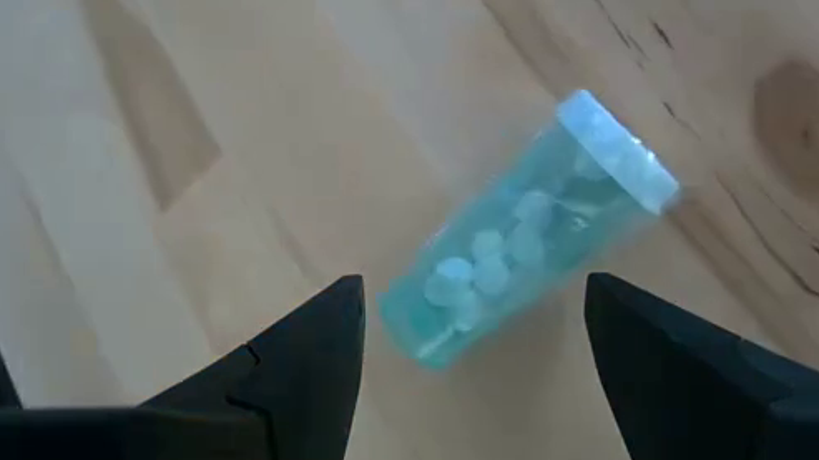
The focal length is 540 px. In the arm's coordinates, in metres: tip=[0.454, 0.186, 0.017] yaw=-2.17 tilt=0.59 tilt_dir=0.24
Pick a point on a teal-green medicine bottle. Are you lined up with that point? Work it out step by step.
Teal-green medicine bottle: at (585, 186)
Spot straight below the gripper: (492, 292)
Error right in the image ≈ 0.021 m
Error up in the image ≈ 0.020 m
Image right, in the arm's axes = (cos(yaw), sin(yaw)) = (cos(-2.17), sin(-2.17)) = (-0.564, -0.826)
Image up, in the arm's axes = (-sin(yaw), cos(yaw)) = (0.826, -0.564)
Move = error right * image right + error up * image up = 0.021 * (-0.564, -0.826) + 0.020 * (0.826, -0.564) = (0.005, -0.029) m
Target = tip + move = (0.454, 0.186) + (0.005, -0.029) = (0.459, 0.157) m
Distance to move = sqrt(0.005^2 + (-0.029)^2) = 0.029 m
Lined up (within 0.02 m)? 0.029 >= 0.02, so no
